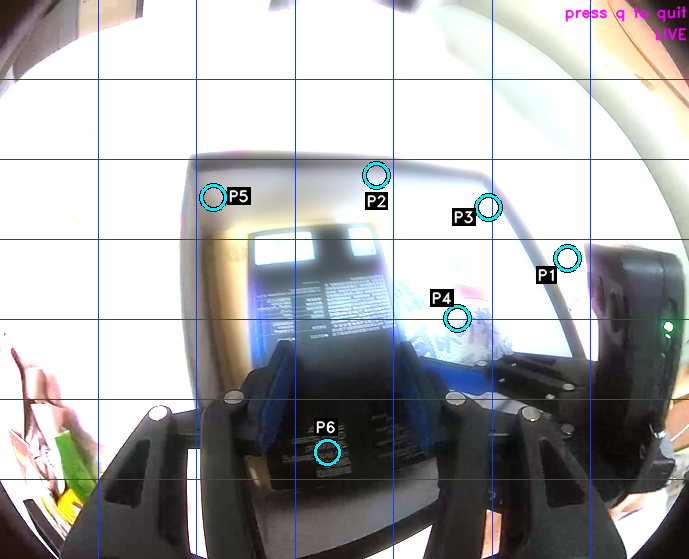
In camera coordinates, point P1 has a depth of twenty-seven centimetres.
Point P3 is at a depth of twenty-five centimetres.
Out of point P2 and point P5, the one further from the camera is point P2.
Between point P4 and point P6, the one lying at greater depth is point P4.
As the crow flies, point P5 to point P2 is twelve centimetres.
